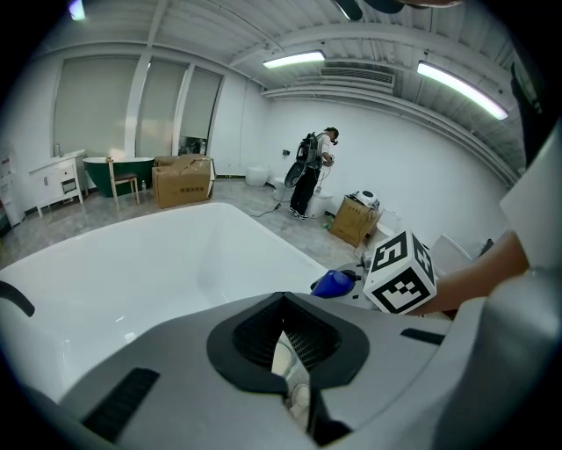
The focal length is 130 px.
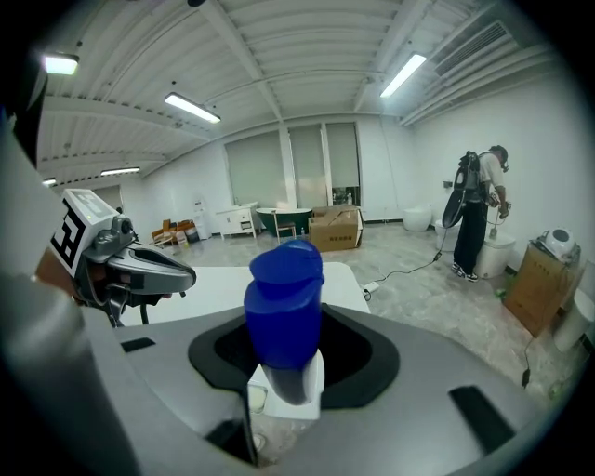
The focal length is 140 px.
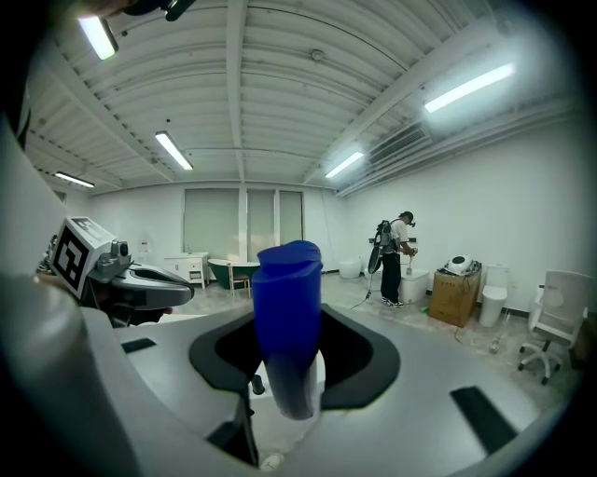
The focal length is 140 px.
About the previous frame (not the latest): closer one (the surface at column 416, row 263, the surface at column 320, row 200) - the surface at column 416, row 263
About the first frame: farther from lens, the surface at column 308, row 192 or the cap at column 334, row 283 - the surface at column 308, row 192
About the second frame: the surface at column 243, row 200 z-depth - 148.6 inches
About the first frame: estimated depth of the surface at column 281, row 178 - 114.7 inches
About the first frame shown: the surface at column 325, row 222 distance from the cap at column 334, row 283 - 100.2 inches
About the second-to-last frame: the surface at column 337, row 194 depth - 137.8 inches
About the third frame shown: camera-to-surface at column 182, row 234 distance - 126.5 inches
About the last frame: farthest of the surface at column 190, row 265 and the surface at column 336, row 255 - the surface at column 336, row 255
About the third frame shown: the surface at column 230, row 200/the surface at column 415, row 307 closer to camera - the surface at column 415, row 307
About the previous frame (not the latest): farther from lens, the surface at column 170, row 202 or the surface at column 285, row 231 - the surface at column 170, row 202
